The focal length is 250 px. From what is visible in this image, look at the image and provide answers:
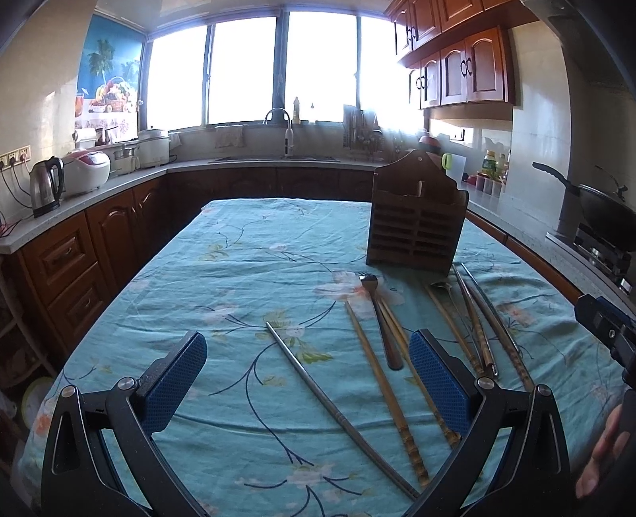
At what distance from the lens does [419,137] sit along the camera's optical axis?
5.311 feet

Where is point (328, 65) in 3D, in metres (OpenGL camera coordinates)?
(0.191, 1.656, -1.593)

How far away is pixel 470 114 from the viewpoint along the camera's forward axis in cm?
107.8

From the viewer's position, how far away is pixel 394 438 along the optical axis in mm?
138

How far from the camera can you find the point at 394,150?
160.6cm

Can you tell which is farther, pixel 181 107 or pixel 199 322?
pixel 181 107

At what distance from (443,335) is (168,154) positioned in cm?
206.8

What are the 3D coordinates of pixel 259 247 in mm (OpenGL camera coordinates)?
(-79, 22, -412)

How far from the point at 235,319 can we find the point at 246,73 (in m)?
2.201

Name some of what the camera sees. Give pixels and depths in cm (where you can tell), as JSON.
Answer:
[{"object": "teal floral tablecloth", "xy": [238, 271], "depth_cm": 34.2}, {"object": "fork", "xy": [379, 318], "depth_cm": 26.2}, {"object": "metal chopstick", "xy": [338, 414], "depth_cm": 15.8}, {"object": "wooden slatted utensil holder", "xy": [417, 228], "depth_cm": 33.3}, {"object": "kettle", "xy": [45, 191]}, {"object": "sink tap", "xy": [289, 135], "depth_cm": 158.8}]

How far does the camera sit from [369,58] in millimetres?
1544

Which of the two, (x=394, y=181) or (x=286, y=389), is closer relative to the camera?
(x=286, y=389)

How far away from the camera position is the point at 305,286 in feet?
1.042

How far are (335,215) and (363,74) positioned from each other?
1.868 metres

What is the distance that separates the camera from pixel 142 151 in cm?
138.9

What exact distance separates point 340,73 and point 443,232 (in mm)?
2026

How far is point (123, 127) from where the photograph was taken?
1.445m

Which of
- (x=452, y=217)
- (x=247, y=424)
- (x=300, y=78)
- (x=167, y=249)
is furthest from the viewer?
(x=300, y=78)
